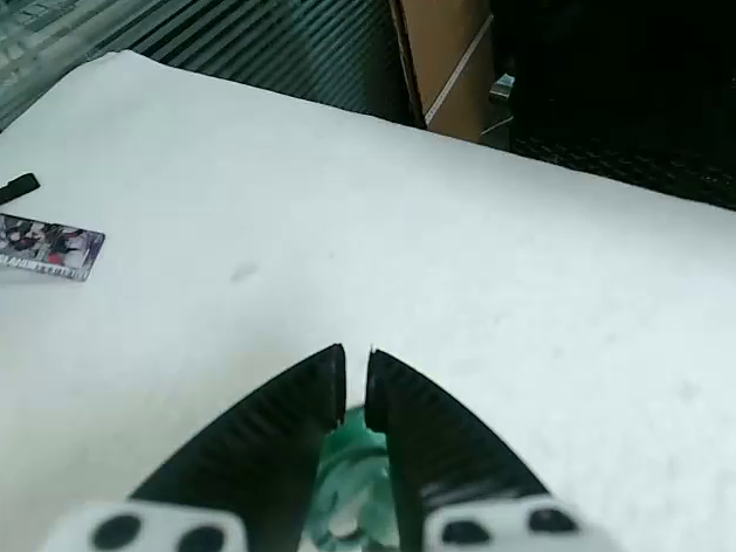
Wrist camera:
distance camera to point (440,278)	38.9 cm.
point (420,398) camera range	11.8 cm.
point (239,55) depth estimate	85.0 cm.
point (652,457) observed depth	29.6 cm.
